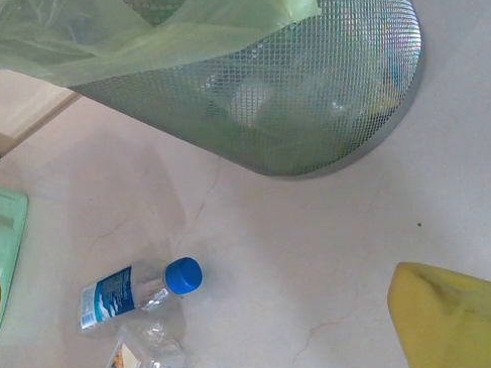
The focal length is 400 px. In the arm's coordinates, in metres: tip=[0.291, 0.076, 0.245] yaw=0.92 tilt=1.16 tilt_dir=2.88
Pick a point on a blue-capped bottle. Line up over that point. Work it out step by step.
Blue-capped bottle: at (135, 288)
Going straight down, the gripper lands at: (443, 342)
Offset right in the picture: about -0.228 m
Offset up in the picture: about 0.052 m
Picture right, in the arm's axes = (cos(yaw), sin(yaw)) = (cos(0.92), sin(0.92)) = (0.606, 0.796)
Picture up, in the arm's axes = (-sin(yaw), cos(yaw)) = (-0.796, 0.606)
Move = offset right * picture right + offset up * picture up = -0.228 * (0.606, 0.796) + 0.052 * (-0.796, 0.606) = (-0.180, -0.150) m
New position = tip + move = (0.291, 0.076) + (-0.180, -0.150) = (0.111, -0.074) m
Length of the move = sqrt((-0.180)^2 + (-0.150)^2) = 0.234 m
Lined up to begin with (within 0.02 m)? 0.234 >= 0.02, so no
